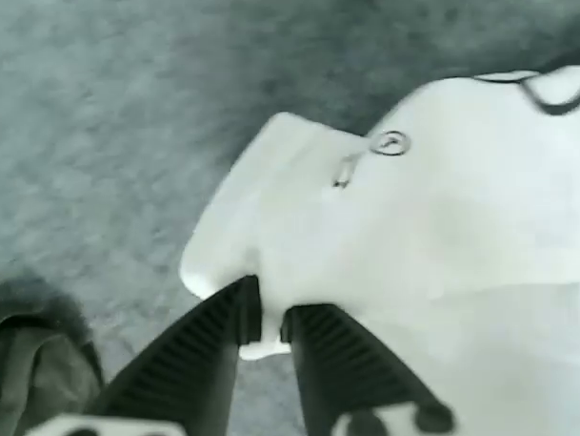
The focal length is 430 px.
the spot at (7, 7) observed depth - 16.8cm
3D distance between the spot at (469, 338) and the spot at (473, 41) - 10.7cm
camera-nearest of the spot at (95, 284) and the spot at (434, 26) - the spot at (434, 26)
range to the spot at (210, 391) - 8.9cm
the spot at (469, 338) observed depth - 14.9cm
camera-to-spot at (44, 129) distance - 17.8cm
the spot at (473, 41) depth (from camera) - 16.0cm
